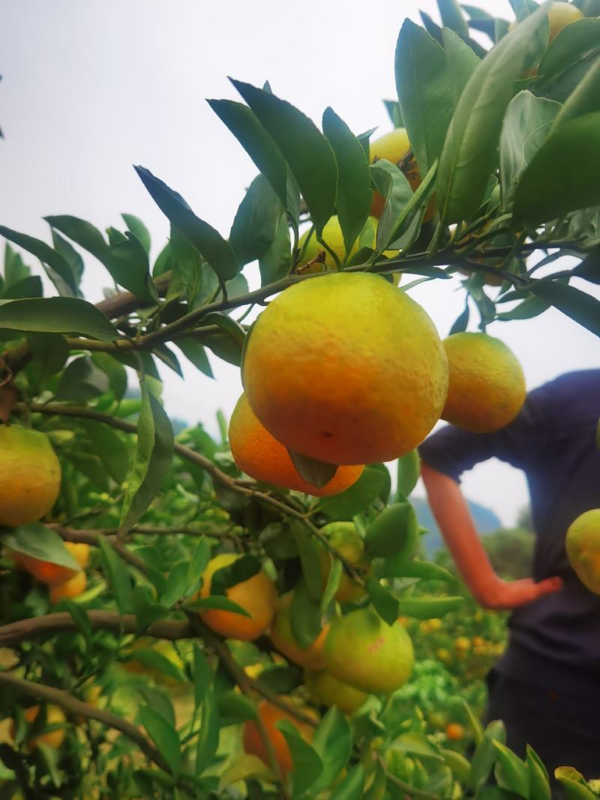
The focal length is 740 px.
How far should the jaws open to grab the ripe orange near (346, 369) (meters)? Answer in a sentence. Side to side, the width of the ripe orange near (346, 369) is about 0.072 meters.
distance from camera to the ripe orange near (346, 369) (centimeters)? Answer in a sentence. The camera sees the ripe orange near (346, 369) at a depth of 25.6 centimeters.
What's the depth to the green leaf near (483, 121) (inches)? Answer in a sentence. The green leaf near (483, 121) appears at a camera distance of 10.2 inches.
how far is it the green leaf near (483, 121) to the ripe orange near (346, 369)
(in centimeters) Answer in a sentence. The actual distance between the green leaf near (483, 121) and the ripe orange near (346, 369) is close to 9.9 centimeters.
